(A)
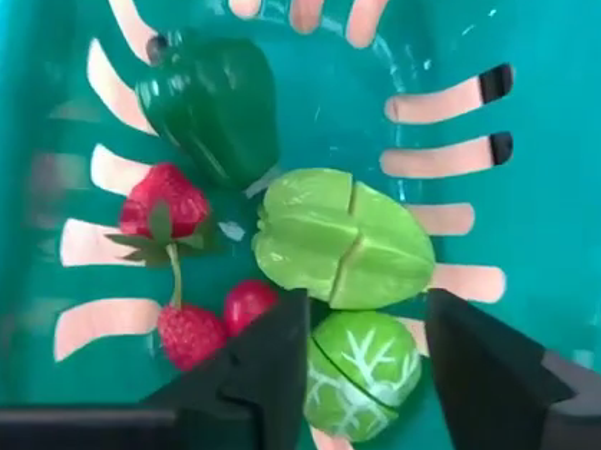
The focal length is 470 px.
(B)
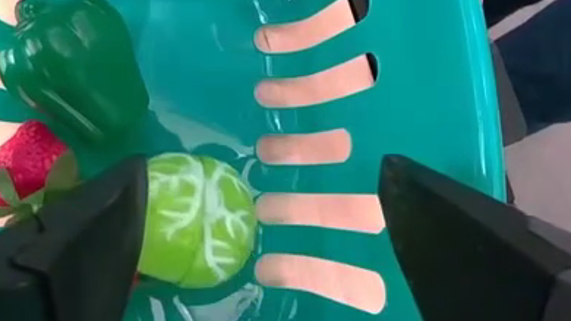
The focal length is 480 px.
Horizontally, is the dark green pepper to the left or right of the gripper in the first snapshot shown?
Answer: left
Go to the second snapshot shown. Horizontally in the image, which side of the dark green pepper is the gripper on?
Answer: right
